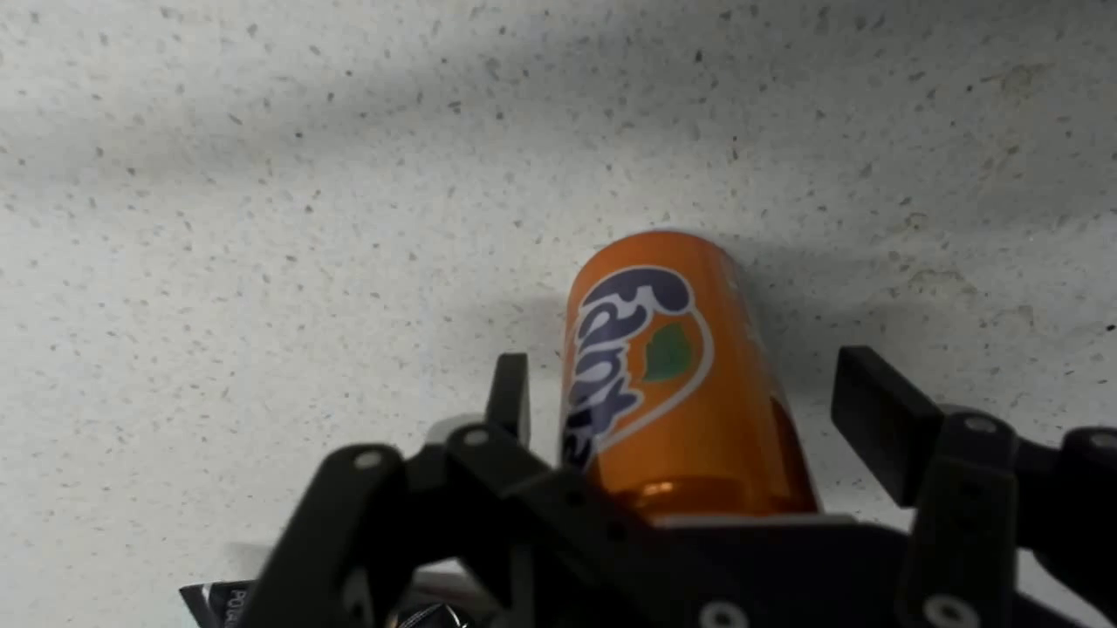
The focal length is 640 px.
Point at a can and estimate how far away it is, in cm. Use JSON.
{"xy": [667, 384], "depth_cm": 14.0}
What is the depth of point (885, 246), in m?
0.188
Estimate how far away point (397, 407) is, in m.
0.239
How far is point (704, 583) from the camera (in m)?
0.075
